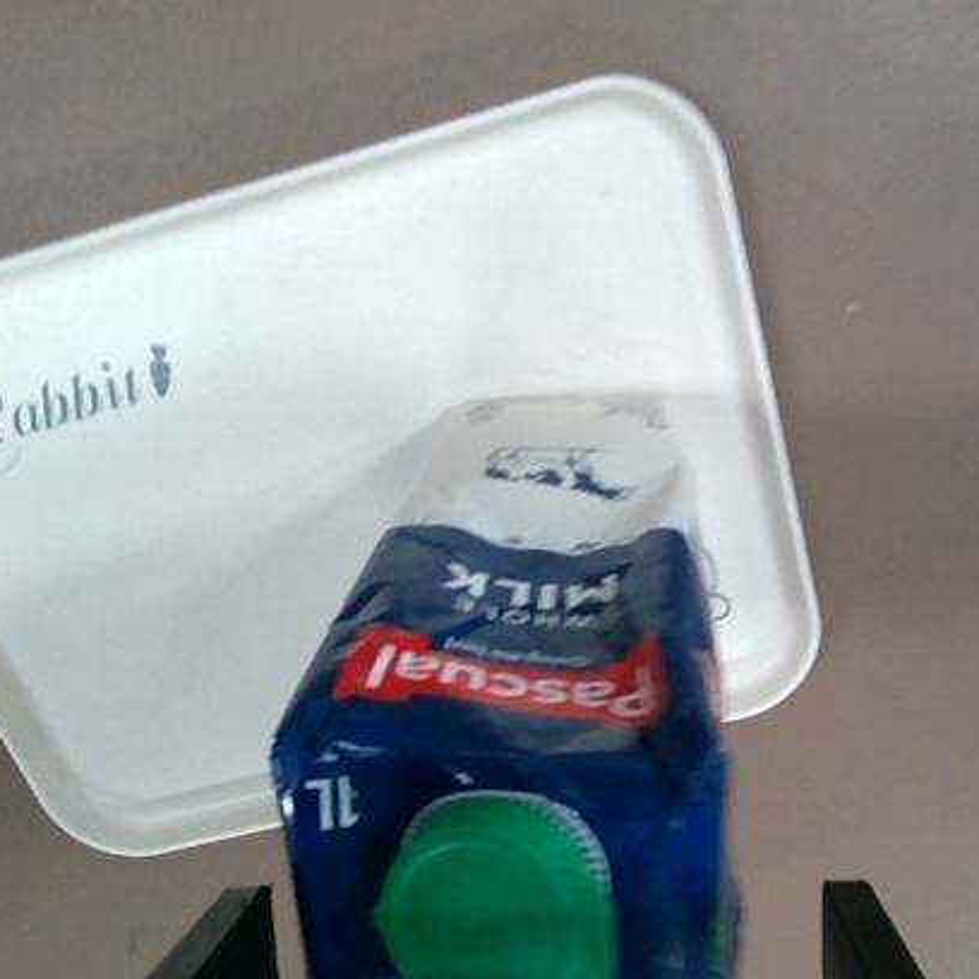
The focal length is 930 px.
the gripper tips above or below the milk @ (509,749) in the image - Below.
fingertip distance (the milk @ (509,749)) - 40 mm.
